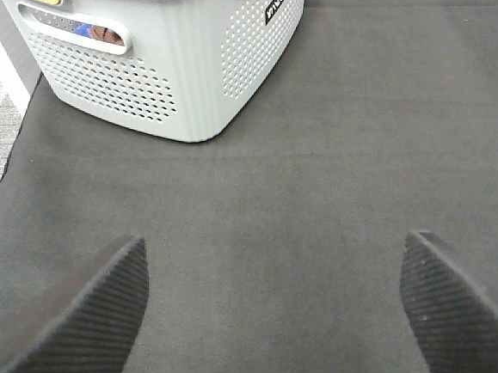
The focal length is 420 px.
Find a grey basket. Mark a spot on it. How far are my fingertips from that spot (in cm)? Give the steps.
Where the fingertips would meet: at (273, 263), depth: about 12.1 cm
Grey basket: at (181, 85), depth: about 41.0 cm
Ahead = object depth - fingertip depth = 41.0 - 12.1 = 28.9 cm
Right of the fingertips: about -8.9 cm
Down from the fingertips: about -9.5 cm
Straight-line distance = sqrt(ahead^2 + right^2 + down^2) = sqrt(28.9^2 + (-8.9)^2 + (-9.5)^2) = 31.7 cm
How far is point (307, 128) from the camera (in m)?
0.506
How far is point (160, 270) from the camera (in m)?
0.384
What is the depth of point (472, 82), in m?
0.566
